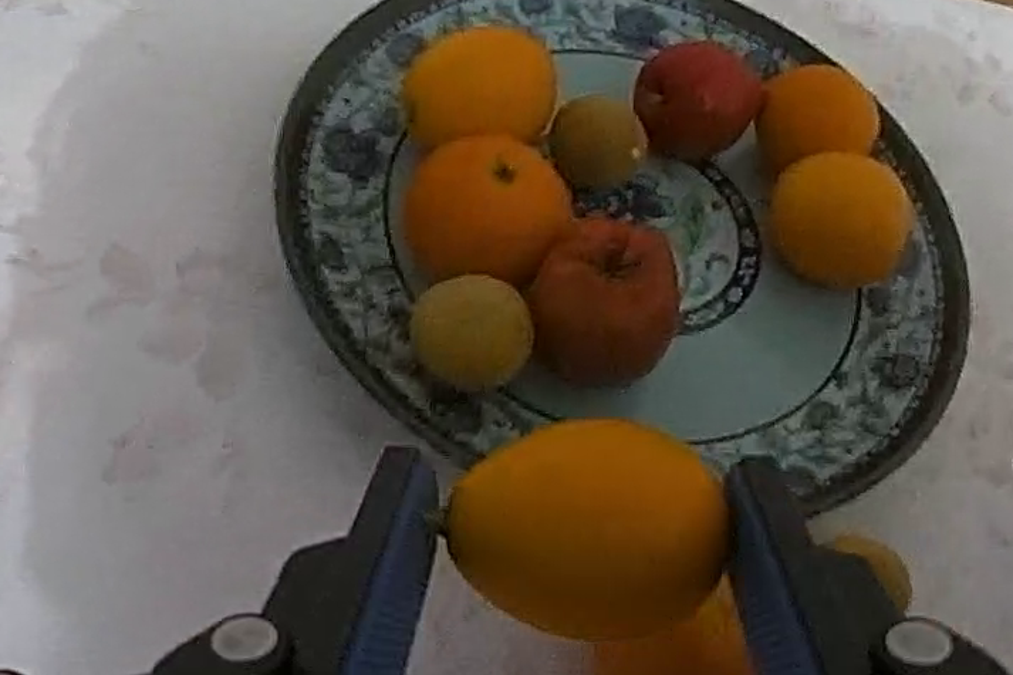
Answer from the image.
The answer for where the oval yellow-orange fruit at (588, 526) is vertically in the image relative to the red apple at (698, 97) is down.
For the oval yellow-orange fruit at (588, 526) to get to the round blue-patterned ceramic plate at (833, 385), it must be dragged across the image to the right.
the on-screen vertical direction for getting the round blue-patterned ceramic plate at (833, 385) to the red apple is up
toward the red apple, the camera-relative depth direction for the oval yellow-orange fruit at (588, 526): farther
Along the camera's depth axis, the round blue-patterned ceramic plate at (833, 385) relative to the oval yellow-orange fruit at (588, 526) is farther.
